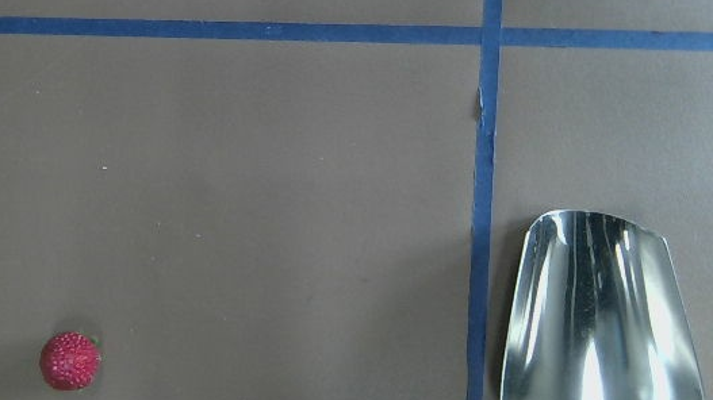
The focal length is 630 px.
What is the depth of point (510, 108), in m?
0.342
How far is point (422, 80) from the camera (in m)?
0.346
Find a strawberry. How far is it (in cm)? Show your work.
Position in the image: (71, 357)
Edges: (42, 352), (96, 370)
Apparent size = sqrt((96 - 42)**2 + (370 - 352)**2) = 57 px
Physical size ~ 3.0 cm
Distance from the camera = focal length * physical size / apparent size = 630 * 3.0 / 57 = 33.2 cm
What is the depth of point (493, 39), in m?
0.343
